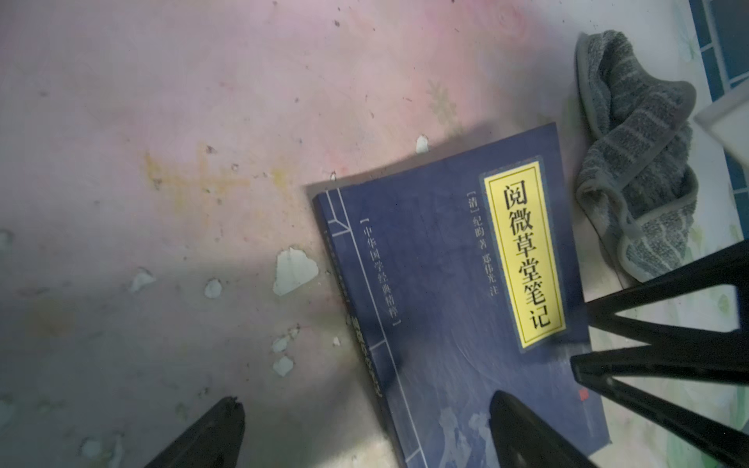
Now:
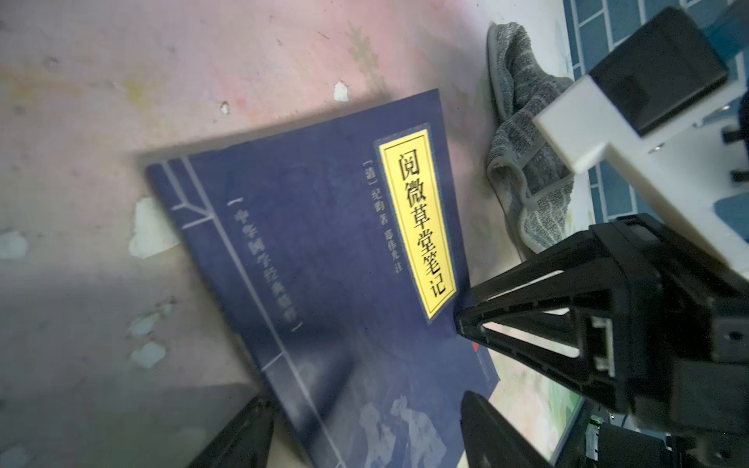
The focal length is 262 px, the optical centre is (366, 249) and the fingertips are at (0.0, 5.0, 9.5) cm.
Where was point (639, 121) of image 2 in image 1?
out of view
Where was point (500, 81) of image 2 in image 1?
[593, 96]
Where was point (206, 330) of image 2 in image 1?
[318, 350]
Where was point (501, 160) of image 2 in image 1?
[594, 184]
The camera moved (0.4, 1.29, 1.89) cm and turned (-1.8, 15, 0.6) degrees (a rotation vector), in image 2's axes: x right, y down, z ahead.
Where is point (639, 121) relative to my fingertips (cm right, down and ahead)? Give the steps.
Same point in image 1: out of view, so can't triangulate
Estimated depth: about 9.2 cm
Right of the camera: about 9.6 cm
Down from the camera: about -4.2 cm
From the fingertips = (right, down, depth) - fingertips = (9.6, -4.2, 9.2) - (0.0, 5.0, 9.5) = (9.6, -9.2, -0.3) cm
Would closing now pinch that exact spot? no
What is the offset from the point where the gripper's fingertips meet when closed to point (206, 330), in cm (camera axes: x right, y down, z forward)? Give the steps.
Same point in image 1: (318, 350)
Lens distortion: small
With the camera's turn undone = (318, 350) rotated by (1.8, -15, -0.6) degrees = (244, 350)
Disparity in x = 244 - 206 = 38 px
Pixels from centre = 244 - 366 = -122 px
Depth = (focal length * move right - pixels from centre * move ahead) / disparity = (262 * 0.4 - (-122) * 1.89) / 38 = (104.8 - (-230.58)) / 38 = 335.38 / 38 = 8.8 cm
Right of the camera: about -5.4 cm
Down from the camera: about 2.5 cm
From the fingertips = (right, down, depth) - fingertips = (-5.4, 2.5, 8.8) - (0.0, 5.0, 9.5) = (-5.4, -2.5, -0.7) cm
Would closing now pinch that exact spot? no
